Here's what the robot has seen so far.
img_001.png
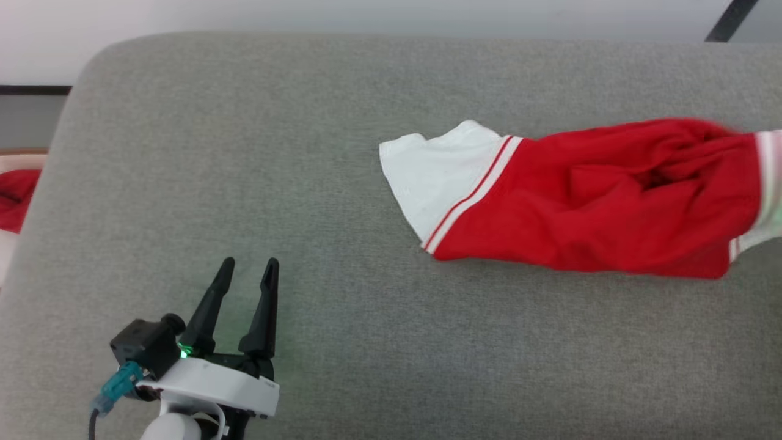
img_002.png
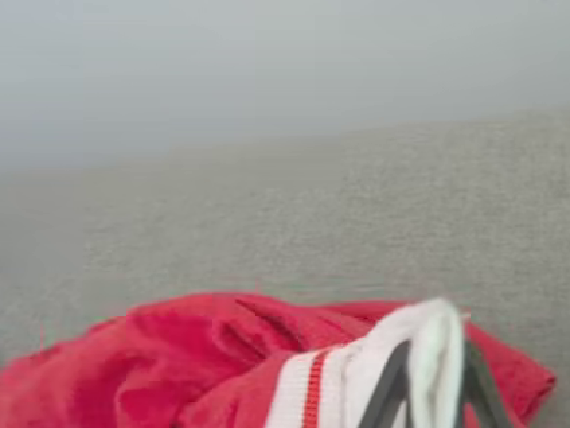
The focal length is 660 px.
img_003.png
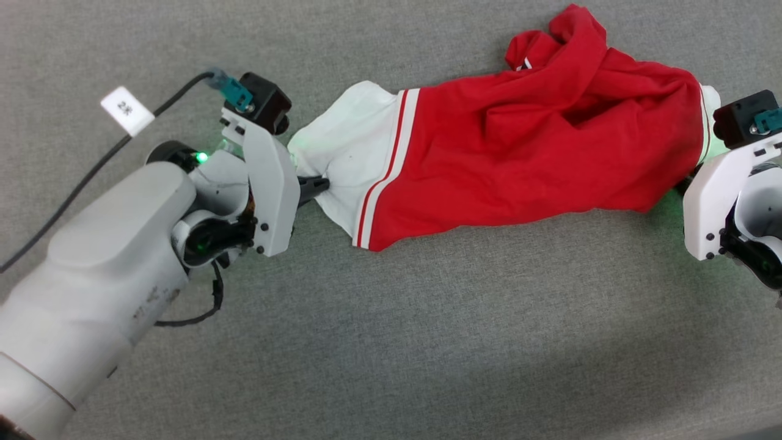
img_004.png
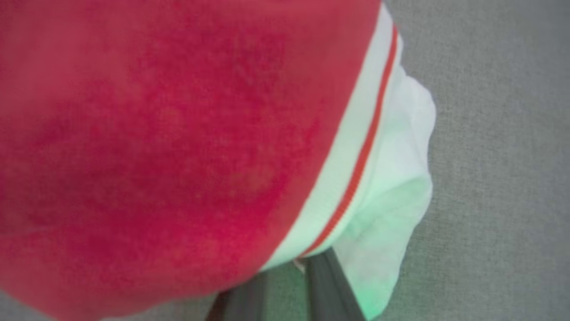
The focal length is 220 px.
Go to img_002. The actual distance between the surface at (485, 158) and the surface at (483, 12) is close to 7.2 inches.
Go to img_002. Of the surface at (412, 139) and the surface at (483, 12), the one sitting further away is the surface at (483, 12).
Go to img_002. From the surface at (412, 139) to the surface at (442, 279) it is 3.8 inches.
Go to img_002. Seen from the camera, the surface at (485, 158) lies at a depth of 12.5 inches.
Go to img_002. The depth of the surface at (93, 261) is 14.6 inches.
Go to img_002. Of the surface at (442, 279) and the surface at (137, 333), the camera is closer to the surface at (137, 333).
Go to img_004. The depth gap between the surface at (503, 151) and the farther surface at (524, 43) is 1.0 inches.
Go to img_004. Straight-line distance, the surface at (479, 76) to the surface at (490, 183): 2.8 inches.
